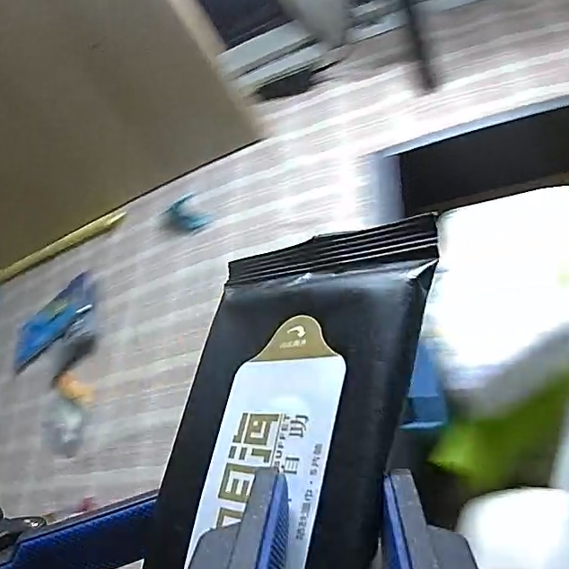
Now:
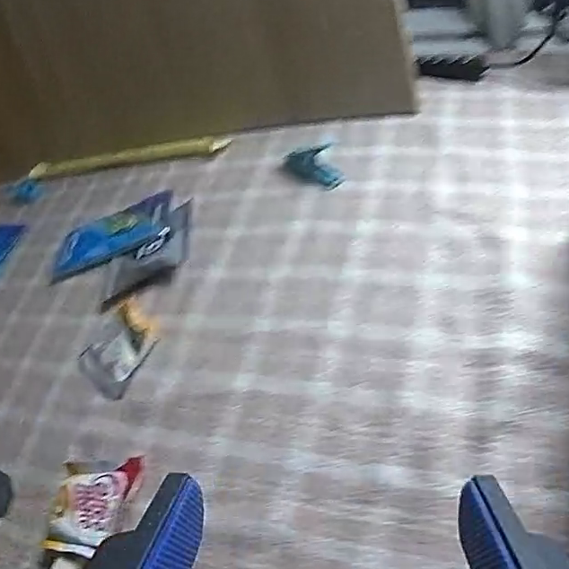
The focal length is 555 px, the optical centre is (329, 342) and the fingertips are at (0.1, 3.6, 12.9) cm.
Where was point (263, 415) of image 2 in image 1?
[168, 442]
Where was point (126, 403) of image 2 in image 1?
[78, 458]
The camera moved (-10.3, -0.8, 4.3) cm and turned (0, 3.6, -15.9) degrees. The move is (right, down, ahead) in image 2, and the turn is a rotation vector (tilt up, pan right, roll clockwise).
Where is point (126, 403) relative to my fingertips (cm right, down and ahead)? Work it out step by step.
Same point in image 1: (78, 458)
Lens distortion: too large to triangulate
Estimated depth ≈ 32.2 cm
Right of the camera ≈ -12.4 cm
Down from the camera ≈ 3.7 cm
From the fingertips = (right, down, depth) - fingertips = (-12.4, 3.7, 32.2) - (0.1, 3.6, 12.9) = (-12.5, 0.1, 19.3) cm
Would closing now pinch that exact spot? no
